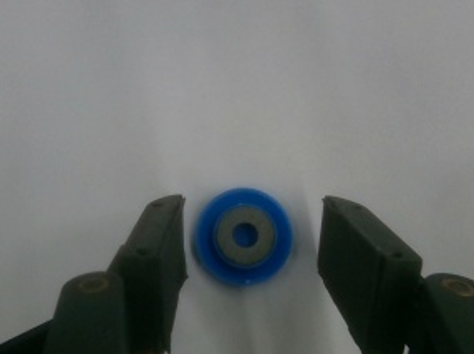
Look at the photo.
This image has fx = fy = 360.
Edge to edge, the small blue disc located at (242, 237) spans 3.0 centimeters.
